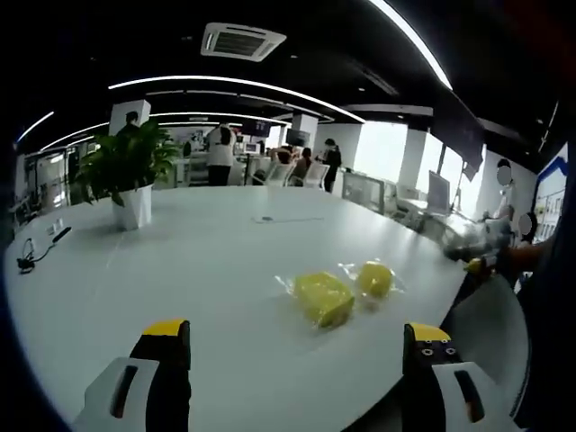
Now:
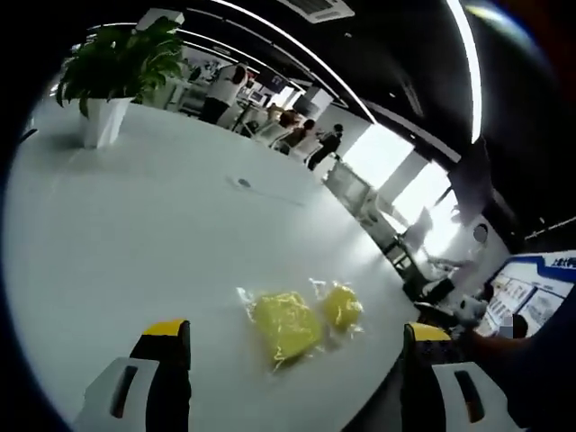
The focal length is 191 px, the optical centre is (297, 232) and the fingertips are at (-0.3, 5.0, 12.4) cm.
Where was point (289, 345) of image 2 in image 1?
[325, 302]
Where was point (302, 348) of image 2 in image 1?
[338, 304]
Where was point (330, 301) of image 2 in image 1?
[362, 276]
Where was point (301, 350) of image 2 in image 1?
[337, 306]
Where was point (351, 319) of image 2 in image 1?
[385, 283]
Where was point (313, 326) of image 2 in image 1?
[345, 289]
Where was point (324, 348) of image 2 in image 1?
[366, 312]
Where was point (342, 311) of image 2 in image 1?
[376, 280]
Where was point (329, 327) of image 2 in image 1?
[367, 295]
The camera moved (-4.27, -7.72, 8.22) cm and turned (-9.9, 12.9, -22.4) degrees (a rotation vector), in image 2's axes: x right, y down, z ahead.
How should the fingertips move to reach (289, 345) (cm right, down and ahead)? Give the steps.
In image 1: (325, 302)
Lens distortion: too large to triangulate
Depth by eye ~ 19.9 cm
Right of the camera ~ -0.9 cm
Down from the camera ~ 13.4 cm
Offset = (right, down, depth) - fingertips = (-0.9, 13.4, 19.9) - (-0.3, 5.0, 12.4) = (-0.6, 8.4, 7.5) cm
Is that point where the fingertips would close? no
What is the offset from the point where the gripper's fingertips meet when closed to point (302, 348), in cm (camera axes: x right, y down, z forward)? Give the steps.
In image 1: (338, 304)
Lens distortion: too large to triangulate
Depth by eye ~ 20.7 cm
Right of the camera ~ 0.7 cm
Down from the camera ~ 14.5 cm
Offset = (right, down, depth) - fingertips = (0.7, 14.5, 20.7) - (-0.3, 5.0, 12.4) = (1.0, 9.5, 8.3) cm
Is that point where the fingertips would close? no
